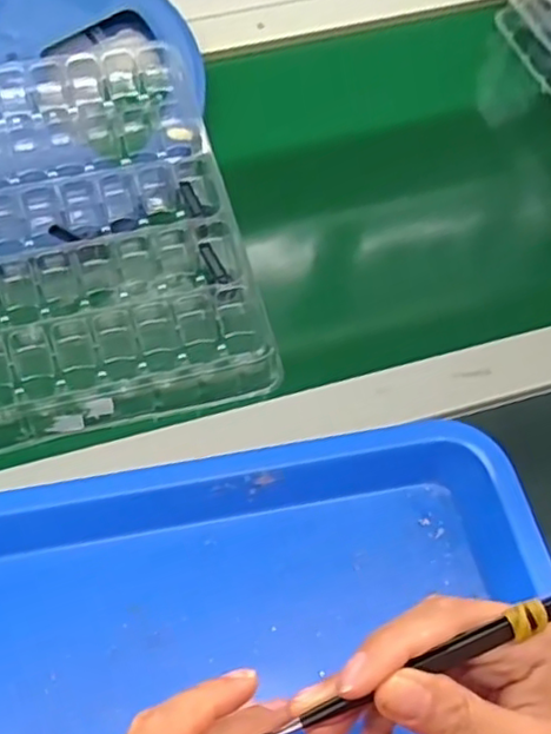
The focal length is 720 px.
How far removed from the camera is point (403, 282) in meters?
1.07

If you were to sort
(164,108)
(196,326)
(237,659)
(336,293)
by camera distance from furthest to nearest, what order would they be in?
(336,293) → (164,108) → (196,326) → (237,659)

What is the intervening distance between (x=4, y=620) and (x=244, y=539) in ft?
0.42

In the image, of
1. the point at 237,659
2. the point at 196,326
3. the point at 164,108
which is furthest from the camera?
the point at 164,108

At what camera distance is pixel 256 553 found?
366 mm

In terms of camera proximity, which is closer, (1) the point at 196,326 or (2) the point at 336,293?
(1) the point at 196,326

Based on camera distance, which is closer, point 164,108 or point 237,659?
point 237,659

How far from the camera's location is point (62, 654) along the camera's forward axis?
1.073 ft

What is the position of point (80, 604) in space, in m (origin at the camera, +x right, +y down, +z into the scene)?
(-0.098, 0.120, 0.340)

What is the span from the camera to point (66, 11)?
58.2cm

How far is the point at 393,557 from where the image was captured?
1.241 ft

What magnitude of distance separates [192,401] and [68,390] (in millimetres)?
72

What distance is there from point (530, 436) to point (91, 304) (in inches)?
10.73

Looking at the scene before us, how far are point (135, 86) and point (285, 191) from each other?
0.64 metres

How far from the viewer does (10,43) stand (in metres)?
0.56

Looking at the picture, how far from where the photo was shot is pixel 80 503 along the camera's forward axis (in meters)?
0.36

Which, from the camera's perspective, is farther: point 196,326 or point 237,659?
point 196,326

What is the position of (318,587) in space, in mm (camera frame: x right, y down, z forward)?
(22, 115, 364)

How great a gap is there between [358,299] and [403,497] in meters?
0.62

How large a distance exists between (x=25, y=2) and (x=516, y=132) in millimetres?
398

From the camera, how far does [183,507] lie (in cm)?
36.7

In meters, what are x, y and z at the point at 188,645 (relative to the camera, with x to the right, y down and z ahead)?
(-0.044, 0.141, 0.342)

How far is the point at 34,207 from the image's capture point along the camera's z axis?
45.9 centimetres
